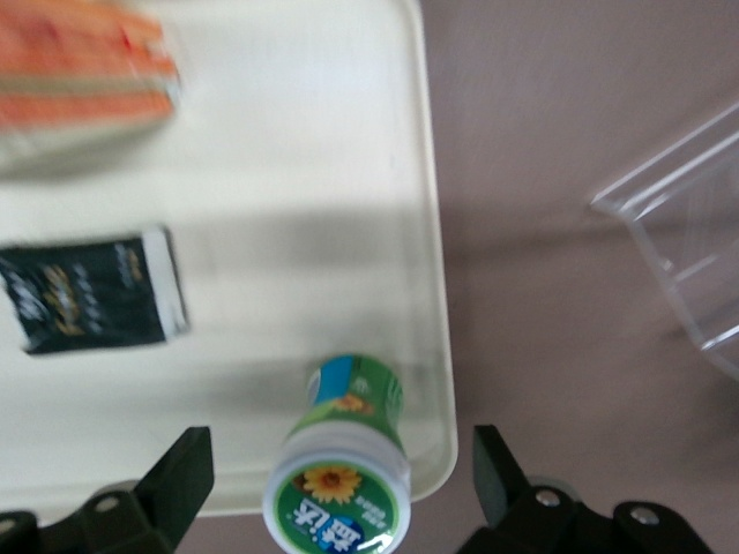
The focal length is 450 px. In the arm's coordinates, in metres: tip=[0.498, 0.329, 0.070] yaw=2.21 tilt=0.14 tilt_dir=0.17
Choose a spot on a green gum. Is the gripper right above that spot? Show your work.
Green gum: pixel (342, 458)
Spot straight below the gripper: (348, 422)
Offset right in the picture: about -0.001 m
Offset up in the picture: about -0.008 m
Picture right, in the arm's axes = (cos(yaw), sin(yaw)) = (cos(2.21), sin(2.21)) = (-0.597, 0.803)
Picture up, in the arm's axes = (-sin(yaw), cos(yaw)) = (-0.803, -0.597)
Move = offset right * picture right + offset up * picture up = -0.001 * (-0.597, 0.803) + (-0.008) * (-0.803, -0.597) = (0.007, 0.004) m
New position = tip + move = (0.498, 0.329) + (0.007, 0.004) = (0.505, 0.333) m
Length of the move = sqrt(0.007^2 + 0.004^2) = 0.008 m
Lined up (within 0.02 m)? 0.008 < 0.02, so yes
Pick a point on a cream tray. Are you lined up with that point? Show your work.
Cream tray: pixel (290, 140)
Spot straight below the gripper: (348, 422)
Offset right in the picture: about -0.032 m
Offset up in the picture: about 0.101 m
Picture right, in the arm's axes = (cos(yaw), sin(yaw)) = (cos(2.21), sin(2.21)) = (-0.597, 0.803)
Picture up, in the arm's axes = (-sin(yaw), cos(yaw)) = (-0.803, -0.597)
Move = offset right * picture right + offset up * picture up = -0.032 * (-0.597, 0.803) + 0.101 * (-0.803, -0.597) = (-0.062, -0.086) m
New position = tip + move = (0.498, 0.329) + (-0.062, -0.086) = (0.436, 0.243) m
Length of the move = sqrt((-0.062)^2 + (-0.086)^2) = 0.106 m
Lined up (within 0.02 m)? 0.106 >= 0.02, so no
